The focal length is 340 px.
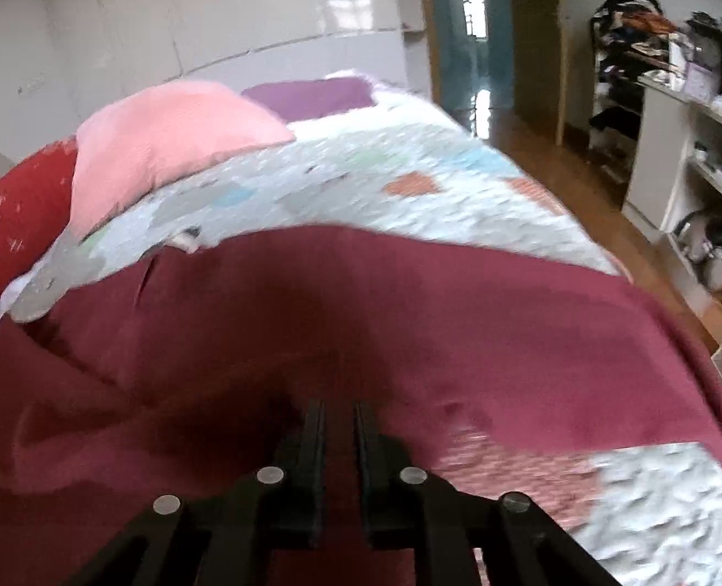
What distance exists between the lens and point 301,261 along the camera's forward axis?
22.5 centimetres

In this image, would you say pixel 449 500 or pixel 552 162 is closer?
pixel 449 500

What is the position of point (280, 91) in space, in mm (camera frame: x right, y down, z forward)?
(-192, -516, 728)

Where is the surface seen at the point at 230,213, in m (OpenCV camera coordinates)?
(-0.141, -0.090, 0.344)

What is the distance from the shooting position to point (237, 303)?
20.1cm

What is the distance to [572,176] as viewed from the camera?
1509 millimetres

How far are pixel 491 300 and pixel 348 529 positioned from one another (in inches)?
5.53

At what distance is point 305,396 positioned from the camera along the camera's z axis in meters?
0.145

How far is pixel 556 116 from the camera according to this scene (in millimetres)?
1760

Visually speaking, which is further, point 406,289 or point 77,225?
point 77,225

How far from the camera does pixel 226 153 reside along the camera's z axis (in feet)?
1.575

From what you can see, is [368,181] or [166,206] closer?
[368,181]

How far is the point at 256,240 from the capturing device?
0.253 metres

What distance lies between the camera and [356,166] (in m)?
0.384

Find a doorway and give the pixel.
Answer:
(475,25)

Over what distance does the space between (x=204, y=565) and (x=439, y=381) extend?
123mm

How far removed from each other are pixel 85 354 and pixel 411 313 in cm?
23.5

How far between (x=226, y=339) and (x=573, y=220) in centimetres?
33.6
